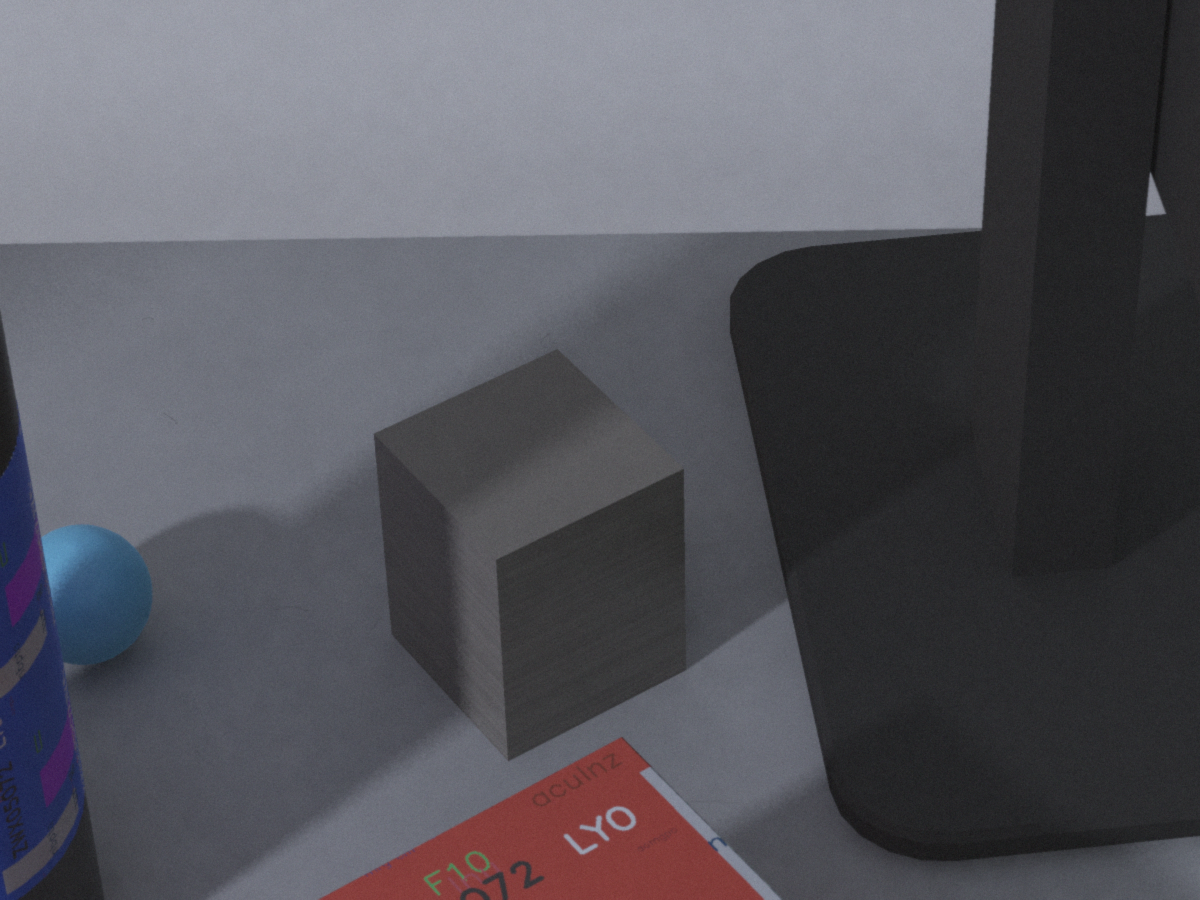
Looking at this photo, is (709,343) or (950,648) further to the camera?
(709,343)

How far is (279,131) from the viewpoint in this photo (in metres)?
2.60

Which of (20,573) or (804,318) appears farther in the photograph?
(804,318)

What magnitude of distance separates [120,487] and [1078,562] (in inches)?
9.77

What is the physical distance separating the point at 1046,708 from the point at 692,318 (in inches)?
7.01

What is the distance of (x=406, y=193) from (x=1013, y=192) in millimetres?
1724

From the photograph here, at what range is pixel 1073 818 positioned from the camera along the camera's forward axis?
832 millimetres

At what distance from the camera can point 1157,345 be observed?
3.134 ft

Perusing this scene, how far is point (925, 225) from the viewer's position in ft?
8.22

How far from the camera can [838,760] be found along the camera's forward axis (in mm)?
847

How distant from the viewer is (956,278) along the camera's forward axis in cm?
97.8

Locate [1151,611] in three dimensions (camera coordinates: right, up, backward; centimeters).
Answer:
(13.5, -3.9, -88.2)

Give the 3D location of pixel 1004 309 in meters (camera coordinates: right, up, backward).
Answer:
(0.097, 0.034, -0.867)

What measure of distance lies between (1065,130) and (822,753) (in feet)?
0.53

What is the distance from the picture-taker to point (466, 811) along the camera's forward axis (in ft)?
2.79

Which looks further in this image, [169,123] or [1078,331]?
[169,123]

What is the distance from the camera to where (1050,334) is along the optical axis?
0.84 metres
